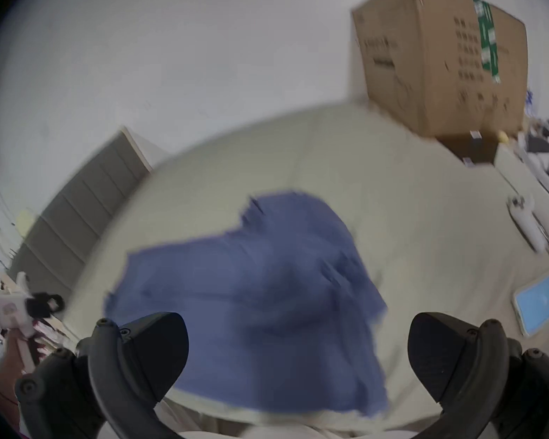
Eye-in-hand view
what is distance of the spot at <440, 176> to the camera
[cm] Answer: 34.9cm
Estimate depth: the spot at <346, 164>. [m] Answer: 0.477m
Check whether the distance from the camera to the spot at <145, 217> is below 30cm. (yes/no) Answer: No
